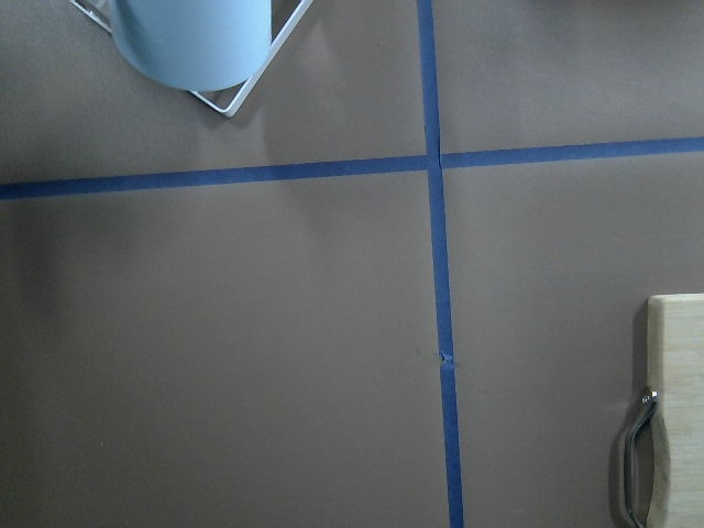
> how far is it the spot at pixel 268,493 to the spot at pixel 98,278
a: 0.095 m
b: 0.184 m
b
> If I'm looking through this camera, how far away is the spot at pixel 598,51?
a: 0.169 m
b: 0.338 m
b
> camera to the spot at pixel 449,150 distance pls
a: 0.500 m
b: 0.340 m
b
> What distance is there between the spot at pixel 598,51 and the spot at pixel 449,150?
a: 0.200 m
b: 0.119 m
b
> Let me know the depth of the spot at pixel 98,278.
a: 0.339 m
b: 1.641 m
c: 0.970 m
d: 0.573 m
a
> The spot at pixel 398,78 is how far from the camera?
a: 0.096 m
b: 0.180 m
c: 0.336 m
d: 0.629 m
c
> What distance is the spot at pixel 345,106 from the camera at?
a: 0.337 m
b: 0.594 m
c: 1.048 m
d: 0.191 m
a
